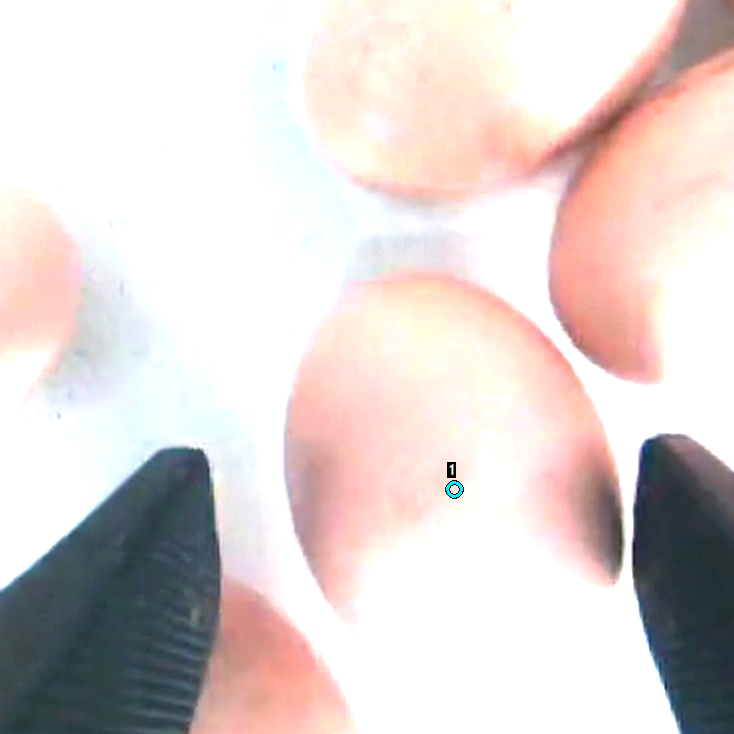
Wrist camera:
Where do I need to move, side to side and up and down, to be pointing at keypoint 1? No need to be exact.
Right 0.00 meters and up 0.01 meters
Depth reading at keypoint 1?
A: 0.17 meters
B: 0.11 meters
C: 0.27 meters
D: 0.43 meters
B
